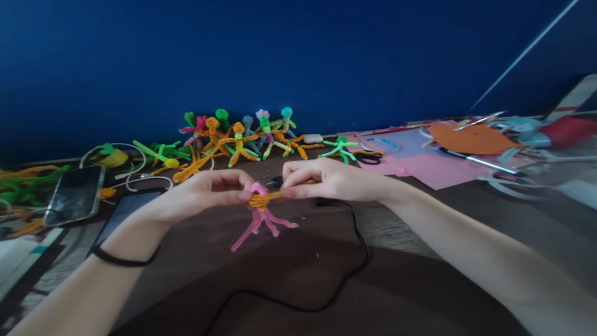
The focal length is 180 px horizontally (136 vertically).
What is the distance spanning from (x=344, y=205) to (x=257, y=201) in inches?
7.75

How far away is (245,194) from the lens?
180mm

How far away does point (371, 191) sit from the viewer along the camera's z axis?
0.603ft

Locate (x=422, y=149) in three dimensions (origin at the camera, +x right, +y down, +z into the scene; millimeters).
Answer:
(303, -63, 489)

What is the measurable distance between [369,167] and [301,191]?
28.3 centimetres

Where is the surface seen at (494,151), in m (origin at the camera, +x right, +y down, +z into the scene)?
(0.443, -0.054, 0.479)

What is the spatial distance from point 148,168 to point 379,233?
50.1 cm

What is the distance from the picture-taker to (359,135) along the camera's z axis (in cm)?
54.2

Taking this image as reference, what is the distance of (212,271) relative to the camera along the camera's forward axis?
0.732ft

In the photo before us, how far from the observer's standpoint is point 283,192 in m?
0.19

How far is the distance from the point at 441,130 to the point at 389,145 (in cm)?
15.4

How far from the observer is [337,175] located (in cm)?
18.9

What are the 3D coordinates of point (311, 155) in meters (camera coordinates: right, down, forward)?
(0.032, -0.042, 0.459)

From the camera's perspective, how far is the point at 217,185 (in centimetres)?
19.1

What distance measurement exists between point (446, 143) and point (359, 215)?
1.179 ft

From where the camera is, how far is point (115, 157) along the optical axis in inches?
13.49

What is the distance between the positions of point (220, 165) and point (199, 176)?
0.25m

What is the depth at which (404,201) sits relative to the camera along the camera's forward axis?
7.64 inches
